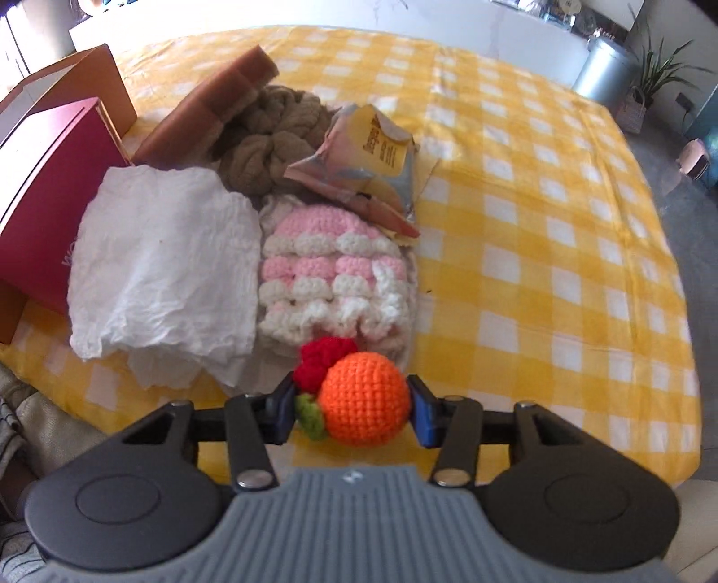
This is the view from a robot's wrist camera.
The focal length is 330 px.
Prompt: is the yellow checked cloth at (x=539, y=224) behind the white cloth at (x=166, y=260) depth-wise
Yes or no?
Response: Yes

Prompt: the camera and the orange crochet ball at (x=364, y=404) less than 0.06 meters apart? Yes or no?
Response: No

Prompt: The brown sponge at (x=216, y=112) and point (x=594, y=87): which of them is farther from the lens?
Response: Point (x=594, y=87) lies farther out.

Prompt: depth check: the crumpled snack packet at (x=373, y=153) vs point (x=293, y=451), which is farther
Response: Probably the crumpled snack packet at (x=373, y=153).

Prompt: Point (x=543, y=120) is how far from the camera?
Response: Somewhere near 0.333 meters.

